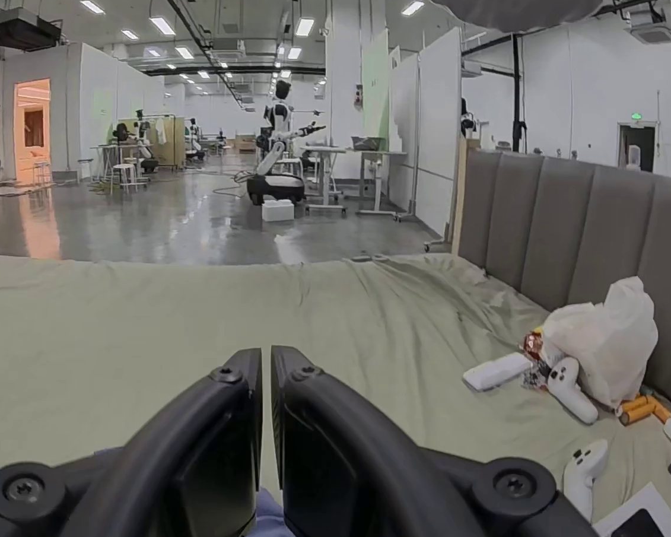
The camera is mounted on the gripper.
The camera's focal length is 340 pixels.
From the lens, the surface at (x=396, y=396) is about 1.6ft away.
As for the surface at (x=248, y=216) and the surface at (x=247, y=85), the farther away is the surface at (x=247, y=85).
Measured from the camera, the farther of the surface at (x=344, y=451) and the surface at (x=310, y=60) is the surface at (x=310, y=60).
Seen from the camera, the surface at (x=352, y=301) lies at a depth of 2.6ft.
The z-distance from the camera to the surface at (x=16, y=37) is 10.4ft.
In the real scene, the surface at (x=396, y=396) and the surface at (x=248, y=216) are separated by 10.6ft, point to point.
